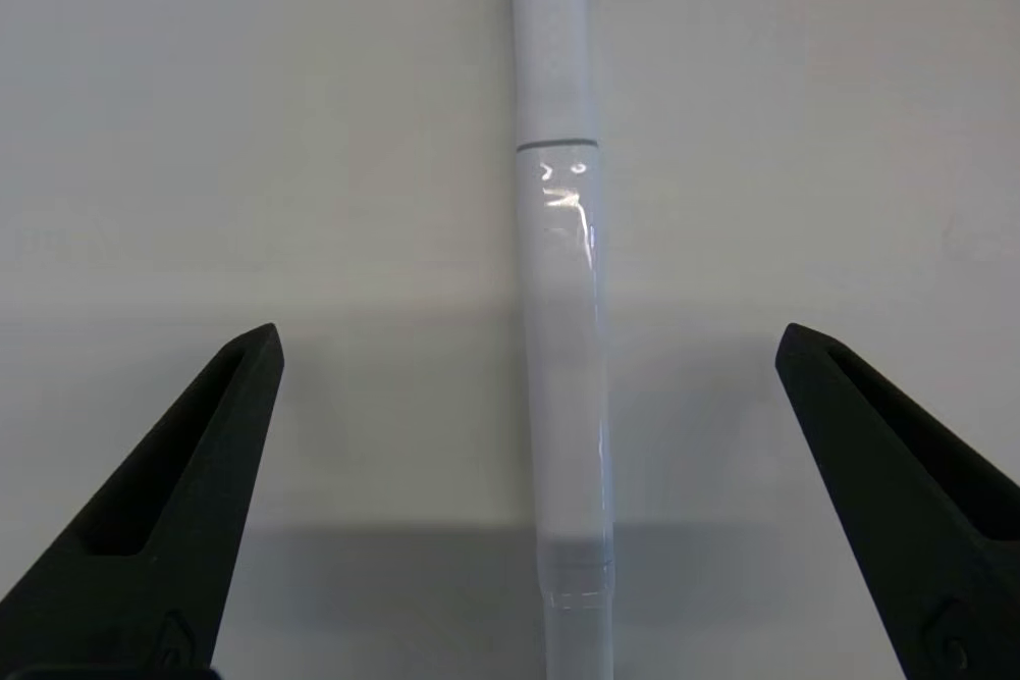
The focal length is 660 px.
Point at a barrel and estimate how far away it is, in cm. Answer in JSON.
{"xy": [570, 386], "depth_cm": 13.5}
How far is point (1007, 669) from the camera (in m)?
0.07
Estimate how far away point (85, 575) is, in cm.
6.9
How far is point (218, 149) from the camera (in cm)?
13.9
